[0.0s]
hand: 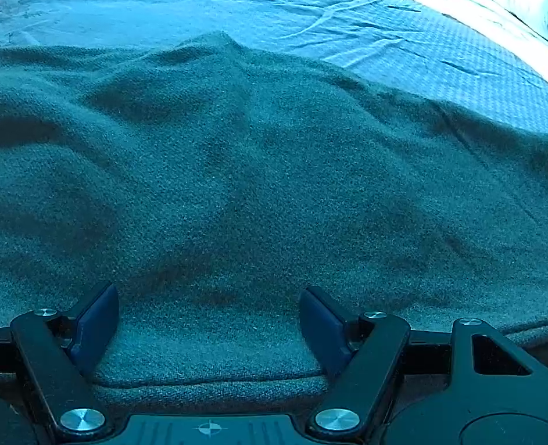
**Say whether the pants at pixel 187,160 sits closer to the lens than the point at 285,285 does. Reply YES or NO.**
NO

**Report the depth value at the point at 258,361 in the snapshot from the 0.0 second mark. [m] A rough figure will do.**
0.14m

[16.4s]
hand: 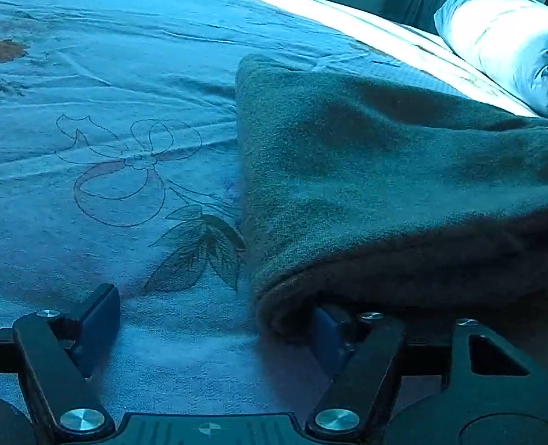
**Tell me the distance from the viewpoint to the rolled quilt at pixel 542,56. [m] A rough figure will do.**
0.78m

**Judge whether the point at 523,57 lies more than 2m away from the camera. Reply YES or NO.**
NO

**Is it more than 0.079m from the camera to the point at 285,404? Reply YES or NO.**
YES

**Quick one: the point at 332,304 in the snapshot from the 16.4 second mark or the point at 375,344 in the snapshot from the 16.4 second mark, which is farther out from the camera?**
the point at 332,304 in the snapshot from the 16.4 second mark

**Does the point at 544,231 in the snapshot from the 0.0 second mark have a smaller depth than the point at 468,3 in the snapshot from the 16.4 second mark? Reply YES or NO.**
YES

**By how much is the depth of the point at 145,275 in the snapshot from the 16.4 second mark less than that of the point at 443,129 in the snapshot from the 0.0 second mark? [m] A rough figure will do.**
0.11m

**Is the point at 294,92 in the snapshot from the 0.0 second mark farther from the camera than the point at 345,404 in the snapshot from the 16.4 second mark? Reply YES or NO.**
YES

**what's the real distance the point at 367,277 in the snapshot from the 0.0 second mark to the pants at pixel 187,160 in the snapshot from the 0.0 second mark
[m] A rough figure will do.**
0.10m

